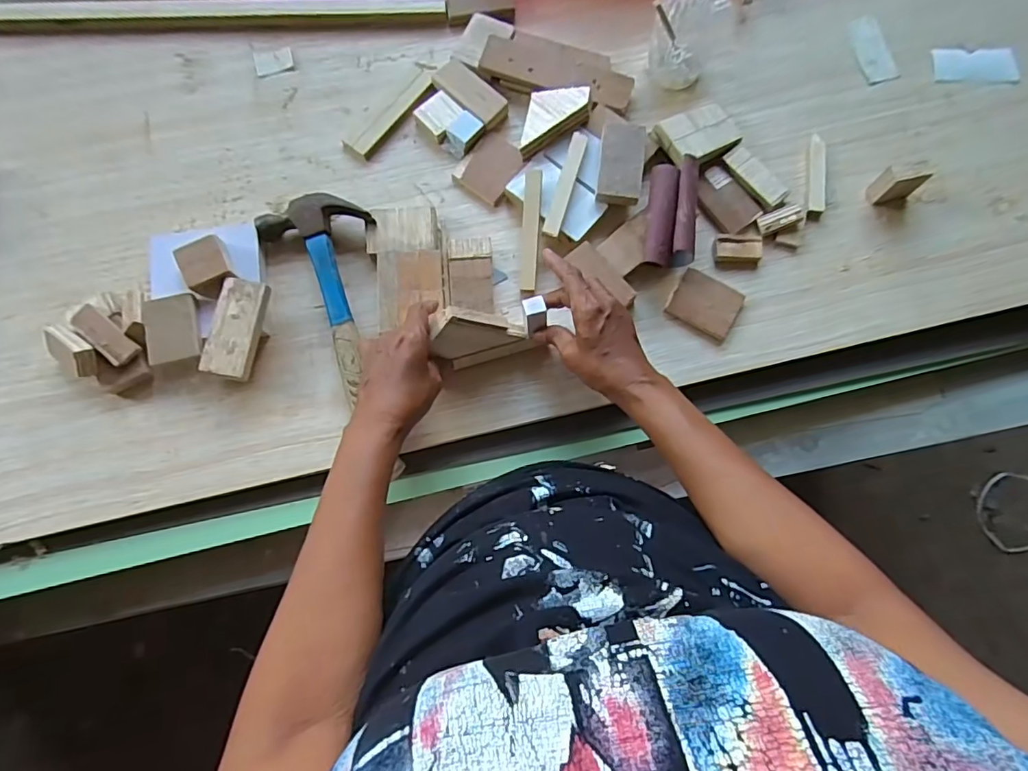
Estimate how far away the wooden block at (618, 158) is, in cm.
53.0
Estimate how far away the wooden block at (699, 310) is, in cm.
52.4
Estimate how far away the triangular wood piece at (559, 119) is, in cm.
53.8
